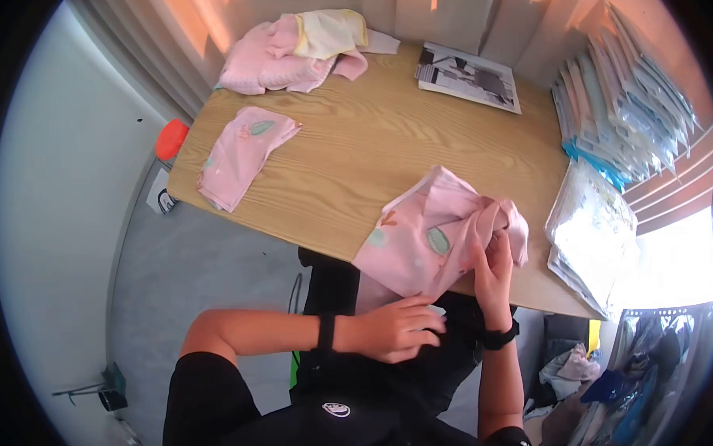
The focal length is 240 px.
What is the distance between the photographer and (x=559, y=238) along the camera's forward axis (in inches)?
13.14

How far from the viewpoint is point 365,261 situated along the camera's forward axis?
38.8 centimetres

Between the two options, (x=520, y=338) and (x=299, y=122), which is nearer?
(x=299, y=122)

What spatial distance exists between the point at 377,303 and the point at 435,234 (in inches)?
6.26

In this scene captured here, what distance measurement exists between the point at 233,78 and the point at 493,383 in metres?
0.839

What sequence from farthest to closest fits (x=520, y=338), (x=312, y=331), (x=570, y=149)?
(x=520, y=338) > (x=570, y=149) > (x=312, y=331)

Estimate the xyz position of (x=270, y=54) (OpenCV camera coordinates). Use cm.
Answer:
(-21.4, -40.5, 45.4)

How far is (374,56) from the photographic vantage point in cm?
52.3

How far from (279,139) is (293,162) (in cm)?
6.2

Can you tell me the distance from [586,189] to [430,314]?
17.79 inches

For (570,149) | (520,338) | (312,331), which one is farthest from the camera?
(520,338)

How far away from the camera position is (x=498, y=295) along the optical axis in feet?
0.969

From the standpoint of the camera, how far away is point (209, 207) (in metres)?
0.436

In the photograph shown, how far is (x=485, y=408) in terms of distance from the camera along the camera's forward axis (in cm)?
29.9

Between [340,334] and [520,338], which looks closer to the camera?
[340,334]

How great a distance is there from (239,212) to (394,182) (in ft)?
0.971

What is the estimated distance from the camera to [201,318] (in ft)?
0.925

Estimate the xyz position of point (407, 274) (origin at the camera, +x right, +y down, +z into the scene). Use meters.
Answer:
(0.080, 0.081, 0.369)

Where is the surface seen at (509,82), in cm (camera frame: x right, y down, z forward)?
(39.3, -36.5, 45.3)

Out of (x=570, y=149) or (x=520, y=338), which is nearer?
(x=570, y=149)

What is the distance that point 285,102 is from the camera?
49.7 centimetres

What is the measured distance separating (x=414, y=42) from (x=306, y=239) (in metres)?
0.596

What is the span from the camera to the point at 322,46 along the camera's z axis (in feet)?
1.430
